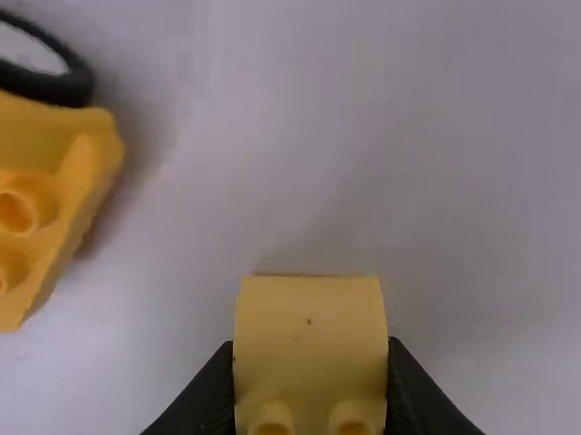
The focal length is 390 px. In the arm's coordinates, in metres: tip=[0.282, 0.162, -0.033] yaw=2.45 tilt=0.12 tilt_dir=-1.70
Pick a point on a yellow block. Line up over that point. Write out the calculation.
Yellow block: at (310, 334)
Spot straight below the gripper: (309, 361)
Gap right in the image ≈ 0.002 m
Gap up in the image ≈ 0.017 m
Image right, in the arm's axes = (cos(yaw), sin(yaw)) = (cos(2.45), sin(2.45)) = (-0.770, 0.638)
Image up, in the arm's axes = (-sin(yaw), cos(yaw)) = (-0.638, -0.770)
Move = gap right × image right + gap up × image up = 0.002 × (-0.770, 0.638) + 0.017 × (-0.638, -0.770) = (-0.012, -0.012) m
New position = tip + move = (0.282, 0.162) + (-0.012, -0.012) = (0.270, 0.150) m
Length of the move = √((-0.012)² + (-0.012)²) = 0.017 m
Lined up before moving (within 0.02 m)? 0.017 < 0.02, so yes
